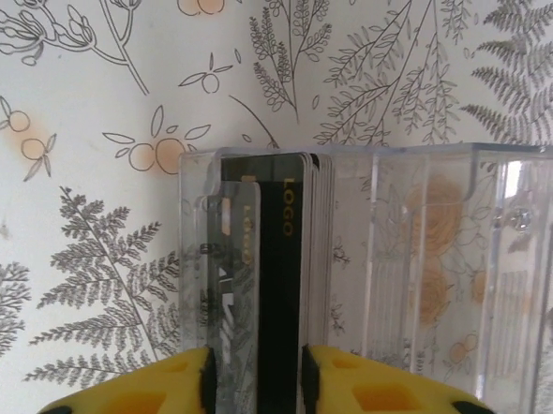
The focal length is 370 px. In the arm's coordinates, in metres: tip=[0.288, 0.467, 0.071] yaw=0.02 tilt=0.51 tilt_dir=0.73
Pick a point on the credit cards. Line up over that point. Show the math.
Credit cards: at (281, 309)
Going straight down, the gripper lands at: (248, 350)
Offset right in the image ≈ 0.007 m
Offset up in the image ≈ 0.013 m
Image right, in the arm's axes = (cos(yaw), sin(yaw)) = (cos(0.02), sin(0.02)) = (1.000, 0.020)
Image up, in the arm's axes = (-sin(yaw), cos(yaw)) = (-0.020, 1.000)
Move = offset right * image right + offset up * image up = 0.007 * (1.000, 0.020) + 0.013 * (-0.020, 1.000) = (0.007, 0.013) m
Target = tip + move = (0.288, 0.467) + (0.007, 0.013) = (0.295, 0.480) m
Distance to move = sqrt(0.007^2 + 0.013^2) = 0.015 m
Already lined up (within 0.02 m)? 0.015 < 0.02, so yes
